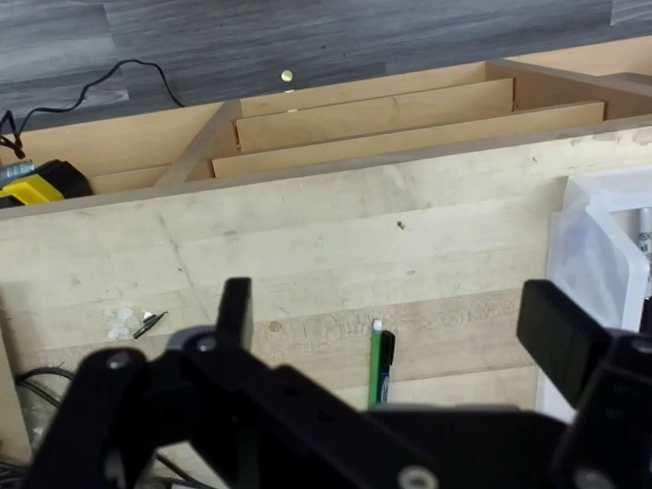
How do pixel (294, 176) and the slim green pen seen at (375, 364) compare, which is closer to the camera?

I'd say pixel (294, 176).

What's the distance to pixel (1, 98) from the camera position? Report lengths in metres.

Close to 1.261 metres.

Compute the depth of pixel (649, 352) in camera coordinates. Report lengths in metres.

That's 0.117 metres.

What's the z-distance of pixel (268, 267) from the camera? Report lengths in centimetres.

Approximately 45.3 centimetres.

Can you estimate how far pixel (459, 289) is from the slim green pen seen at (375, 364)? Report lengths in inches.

4.3 inches

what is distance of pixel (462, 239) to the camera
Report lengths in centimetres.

Pixel (462, 239) sits about 45.3 centimetres away.

